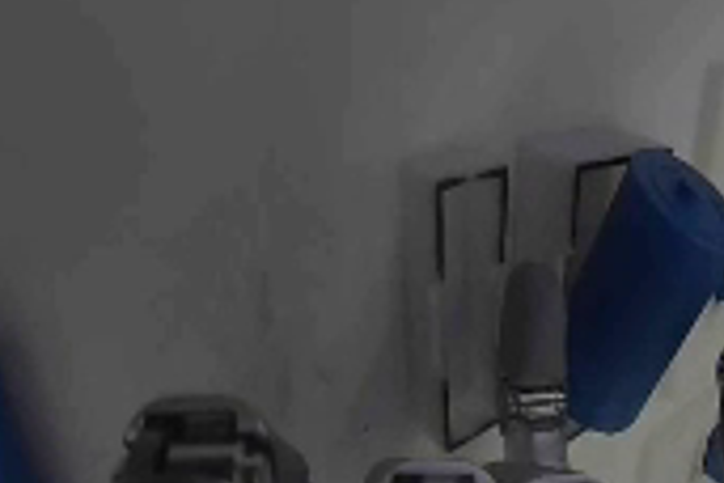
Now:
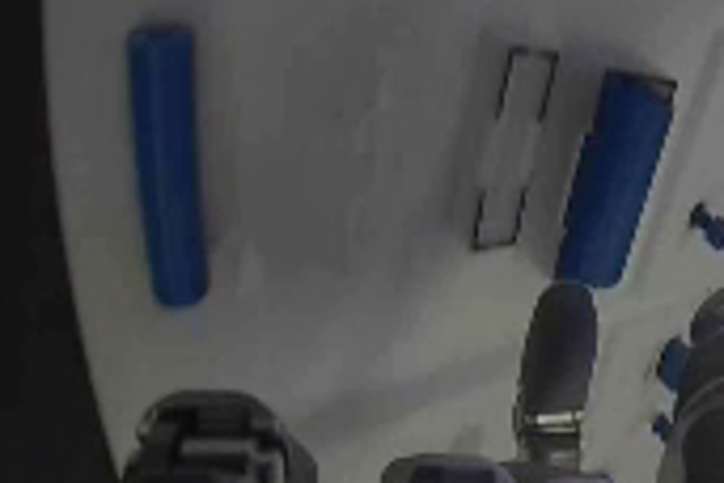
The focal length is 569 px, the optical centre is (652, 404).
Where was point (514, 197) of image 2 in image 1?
[488, 365]
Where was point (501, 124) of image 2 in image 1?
[450, 284]
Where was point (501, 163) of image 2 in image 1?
[464, 323]
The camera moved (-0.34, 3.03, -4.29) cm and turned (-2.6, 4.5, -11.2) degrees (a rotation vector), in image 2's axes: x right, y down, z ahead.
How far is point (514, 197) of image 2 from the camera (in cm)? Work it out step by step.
Same point in image 1: (488, 365)
Lens distortion: too large to triangulate
Estimated depth ≈ 18.4 cm
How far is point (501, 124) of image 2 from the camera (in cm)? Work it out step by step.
Same point in image 1: (450, 284)
Lens distortion: too large to triangulate
Estimated depth ≈ 16.5 cm
